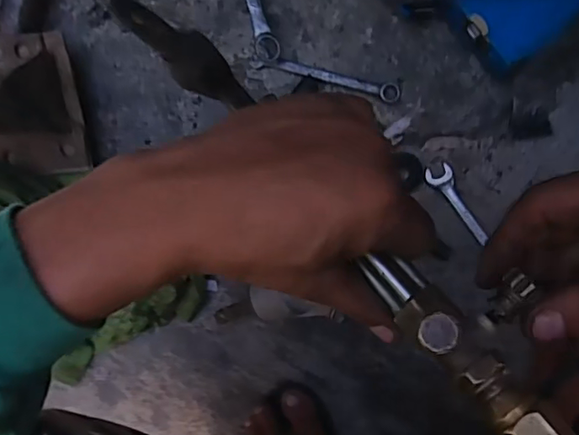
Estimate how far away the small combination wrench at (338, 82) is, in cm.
55.7
